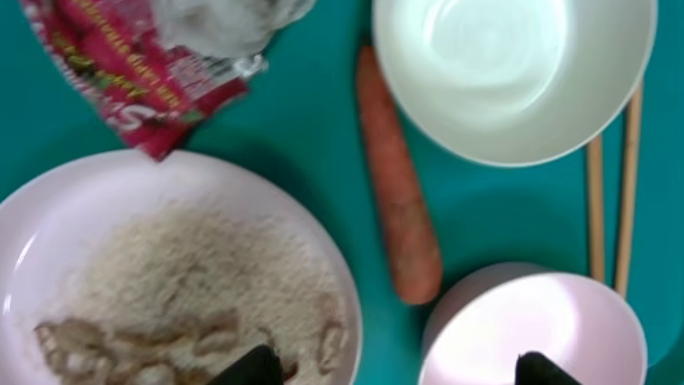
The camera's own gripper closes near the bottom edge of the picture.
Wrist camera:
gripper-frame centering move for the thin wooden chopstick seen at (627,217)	right 13.1 cm, then down 4.6 cm
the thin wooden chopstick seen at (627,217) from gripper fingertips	21.3 cm
